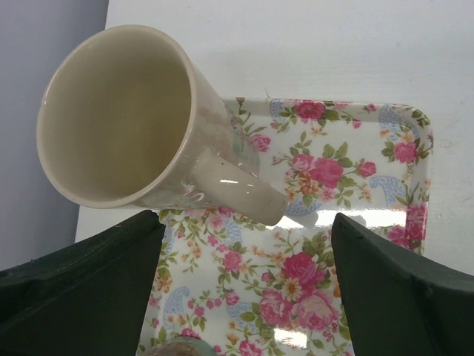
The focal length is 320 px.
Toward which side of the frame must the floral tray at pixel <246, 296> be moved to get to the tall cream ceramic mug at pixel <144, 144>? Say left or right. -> left
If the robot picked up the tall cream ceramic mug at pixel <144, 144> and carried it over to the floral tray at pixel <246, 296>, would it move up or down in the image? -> down
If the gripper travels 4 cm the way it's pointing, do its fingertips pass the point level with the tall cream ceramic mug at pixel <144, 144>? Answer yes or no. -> No
